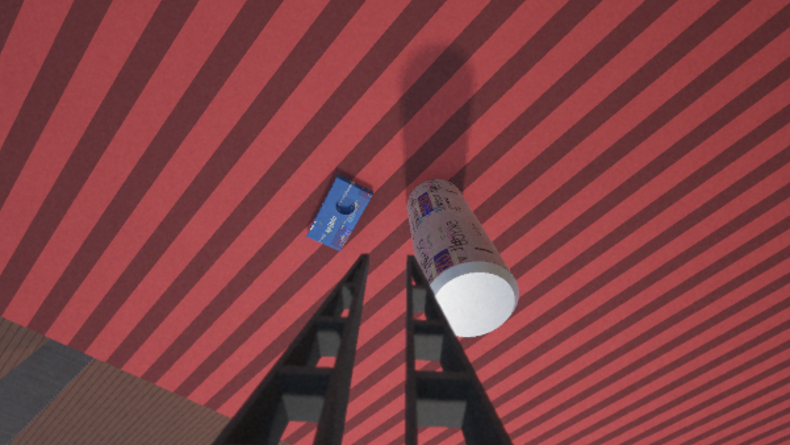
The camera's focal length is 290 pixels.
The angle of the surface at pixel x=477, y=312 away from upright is 90°.
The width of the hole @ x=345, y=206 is 18 millimetres.
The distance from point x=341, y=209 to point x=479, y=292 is 160 millimetres.
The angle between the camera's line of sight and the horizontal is 62°.
